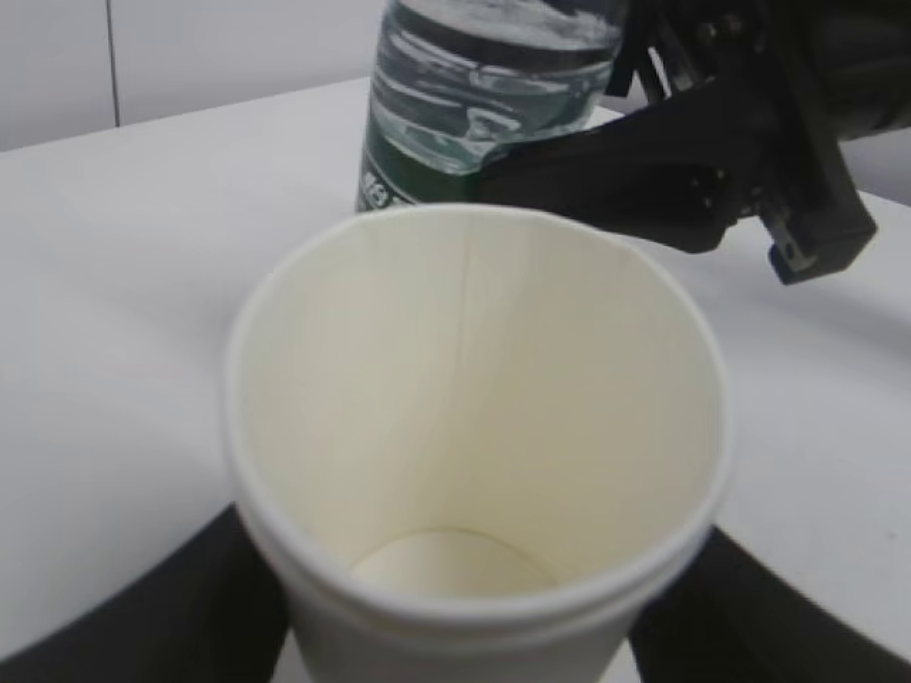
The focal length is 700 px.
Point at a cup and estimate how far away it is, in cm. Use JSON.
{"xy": [478, 423], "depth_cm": 13.8}
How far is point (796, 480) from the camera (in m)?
0.249
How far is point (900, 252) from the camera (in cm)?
47.5
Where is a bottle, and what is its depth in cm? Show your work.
Pixel: (478, 78)
Edges: (370, 105), (592, 105)
Size in the image = 592 - 370 = 222 px
Real size: about 5.8 cm
Distance = focal length * real size / size in the image = 700 * 5.8 / 222 = 18.3 cm
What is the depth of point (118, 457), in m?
0.205
